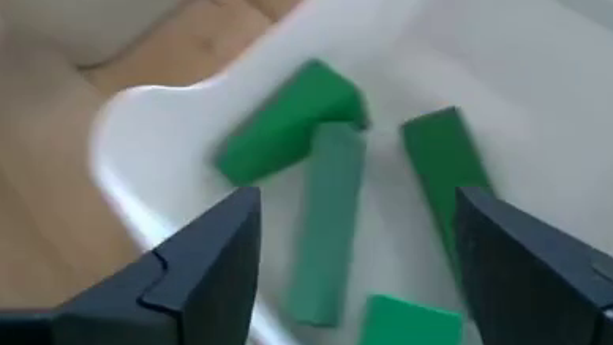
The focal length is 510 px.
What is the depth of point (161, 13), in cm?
27.6
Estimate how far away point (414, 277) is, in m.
0.194
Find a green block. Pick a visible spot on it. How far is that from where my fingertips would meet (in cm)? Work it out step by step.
Where the fingertips would meet: pixel (363, 206), depth ≈ 10.9 cm
Green block: pixel (319, 98), depth ≈ 20.2 cm
Forward = object depth − fingertip depth = 20.2 − 10.9 = 9.3 cm
Right of the fingertips ≈ -0.8 cm
Down from the fingertips ≈ -2.6 cm
Straight-line distance = √(forward² + right² + down²) = √(9.3² + (-0.8)² + (-2.6)²) = 9.7 cm
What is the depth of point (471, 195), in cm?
10.0
